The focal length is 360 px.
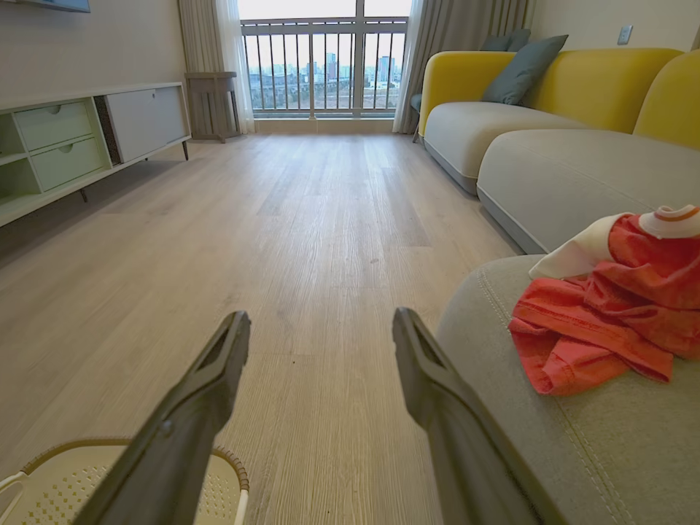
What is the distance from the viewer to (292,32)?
368.3cm

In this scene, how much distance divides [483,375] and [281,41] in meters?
4.194

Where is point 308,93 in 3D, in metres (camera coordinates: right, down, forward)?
(-0.453, -1.848, 3.943)

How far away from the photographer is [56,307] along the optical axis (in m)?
0.982

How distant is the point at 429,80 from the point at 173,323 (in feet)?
8.965

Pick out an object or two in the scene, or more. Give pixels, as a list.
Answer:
- balcony window (322, 65)

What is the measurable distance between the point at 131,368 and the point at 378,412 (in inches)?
22.08

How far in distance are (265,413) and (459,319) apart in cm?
42.8

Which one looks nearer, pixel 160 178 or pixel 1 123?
pixel 1 123

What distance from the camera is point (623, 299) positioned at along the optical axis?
323 millimetres

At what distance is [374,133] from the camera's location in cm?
374.2

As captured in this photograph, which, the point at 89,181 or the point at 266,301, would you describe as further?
the point at 89,181

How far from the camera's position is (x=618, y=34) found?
2.195 m

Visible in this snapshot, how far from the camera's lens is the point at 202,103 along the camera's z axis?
3.397 metres

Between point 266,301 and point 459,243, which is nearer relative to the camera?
point 266,301

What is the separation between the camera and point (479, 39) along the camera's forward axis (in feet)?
11.555

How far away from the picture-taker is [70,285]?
1.085m

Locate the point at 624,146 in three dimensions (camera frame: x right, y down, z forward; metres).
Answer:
(0.856, -0.364, 1.188)
